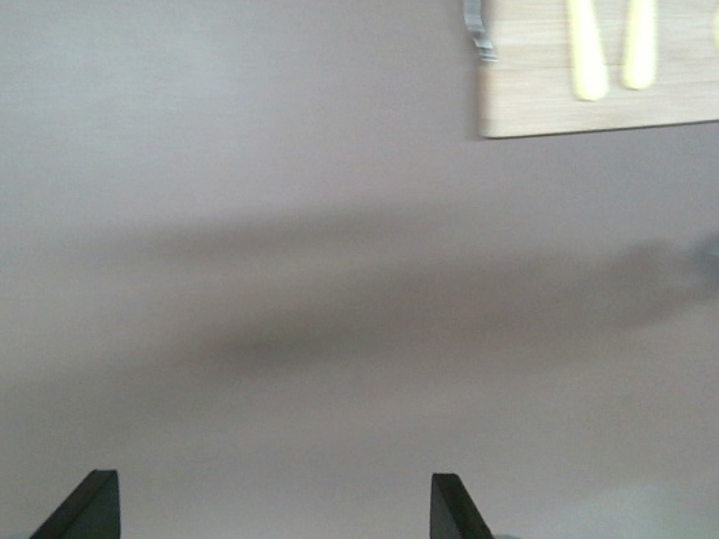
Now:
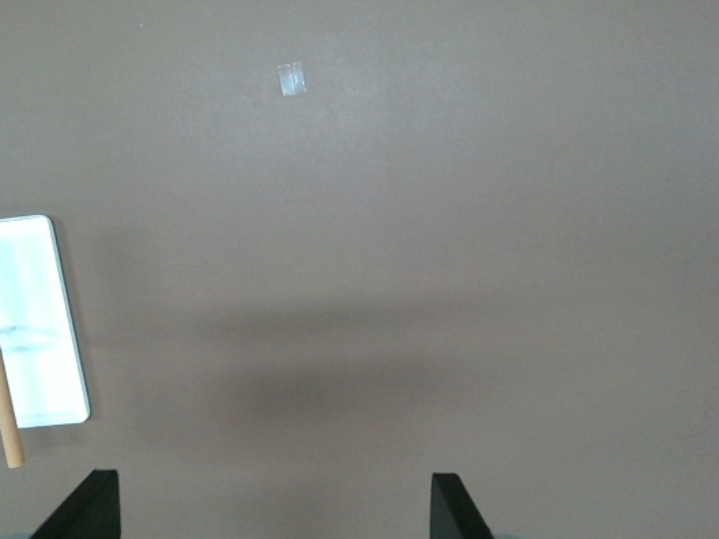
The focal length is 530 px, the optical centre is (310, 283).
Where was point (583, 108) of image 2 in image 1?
[227, 148]
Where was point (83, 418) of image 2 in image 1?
out of view
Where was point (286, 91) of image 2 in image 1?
out of view
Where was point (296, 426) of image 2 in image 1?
out of view
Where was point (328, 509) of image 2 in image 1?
out of view
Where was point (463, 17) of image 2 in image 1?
[47, 26]
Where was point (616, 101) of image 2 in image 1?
[266, 139]
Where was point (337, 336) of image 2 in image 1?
out of view
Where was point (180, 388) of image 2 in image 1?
out of view
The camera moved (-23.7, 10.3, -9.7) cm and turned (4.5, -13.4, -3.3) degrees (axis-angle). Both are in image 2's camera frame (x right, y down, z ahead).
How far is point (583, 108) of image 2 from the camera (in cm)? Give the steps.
Match in image 1: (227, 148)
Lens distortion: small
Corrected for the turn = (227, 148) rotated by (-4.5, 13.4, 3.3) degrees = (359, 192)
Shift in x = 359 - 583 = -224 px
Pixels from centre = 359 - 310 = 49 px
Depth = (focal length * move right - pixels from centre * move ahead) / shift = (530 * (-23.7) - 49 * (-9.7)) / (-224) = (-12561 - (-475.3)) / (-224) = -12085.7 / (-224) = 54.0 cm
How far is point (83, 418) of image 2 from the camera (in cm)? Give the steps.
Match in image 1: out of view, so can't triangulate
Depth by eye ~ 61.0 cm
